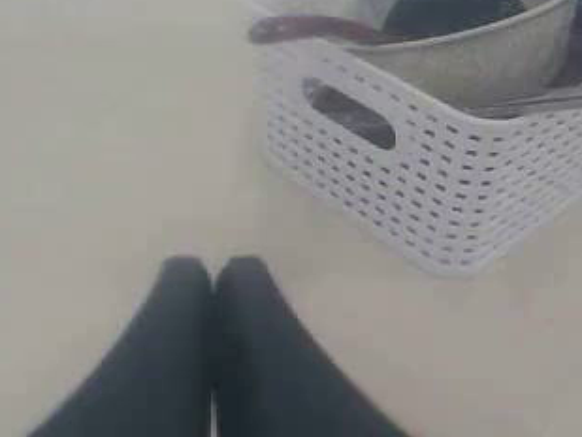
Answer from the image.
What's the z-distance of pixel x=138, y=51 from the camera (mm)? 551 millimetres.
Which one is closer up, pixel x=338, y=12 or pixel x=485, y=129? Pixel x=485, y=129.
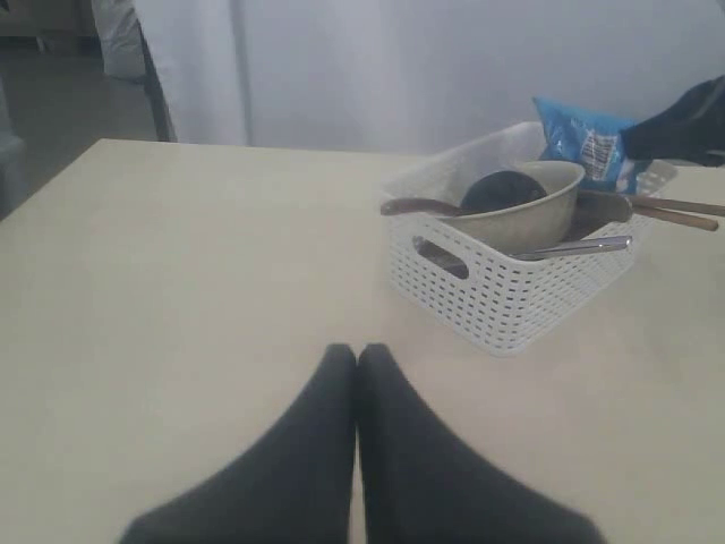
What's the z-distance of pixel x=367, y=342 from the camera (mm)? 414 millimetres.
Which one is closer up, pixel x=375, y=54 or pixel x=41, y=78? Pixel x=375, y=54.
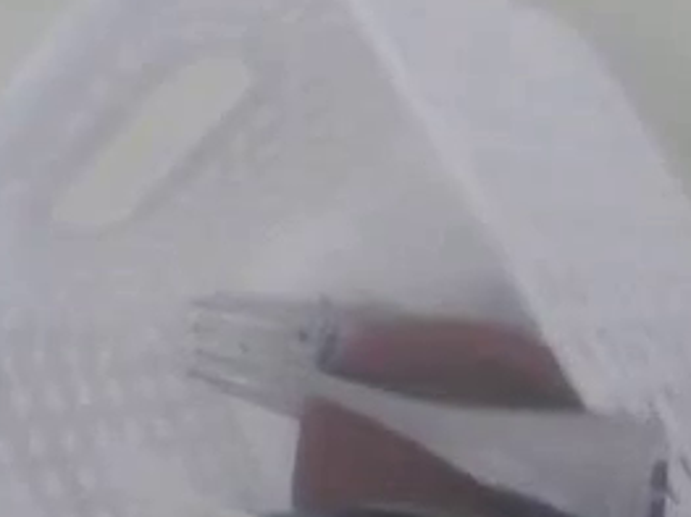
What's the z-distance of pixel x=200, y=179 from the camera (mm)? 275 millimetres.
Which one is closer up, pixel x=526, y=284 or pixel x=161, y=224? Pixel x=526, y=284.
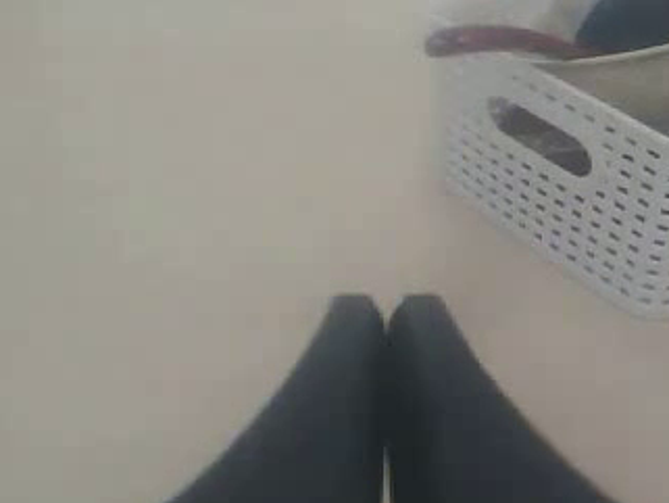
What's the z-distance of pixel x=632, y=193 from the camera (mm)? 361 millimetres.
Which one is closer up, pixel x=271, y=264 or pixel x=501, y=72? Pixel x=501, y=72.
